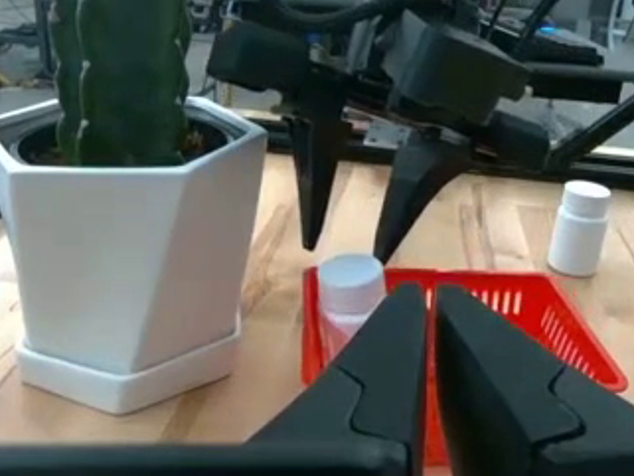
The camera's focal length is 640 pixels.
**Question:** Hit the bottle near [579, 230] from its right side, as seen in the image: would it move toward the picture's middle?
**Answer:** Yes.

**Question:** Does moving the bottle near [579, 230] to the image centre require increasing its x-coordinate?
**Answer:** No.

